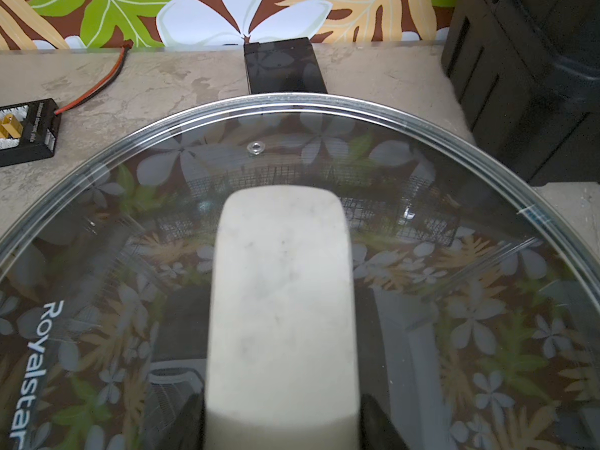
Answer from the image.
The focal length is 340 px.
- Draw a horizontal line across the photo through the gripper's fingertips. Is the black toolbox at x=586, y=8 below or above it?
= above
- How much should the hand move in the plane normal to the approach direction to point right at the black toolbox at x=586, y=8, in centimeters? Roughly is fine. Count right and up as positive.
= 17, 10
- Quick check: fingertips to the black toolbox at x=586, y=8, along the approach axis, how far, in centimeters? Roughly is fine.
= 16
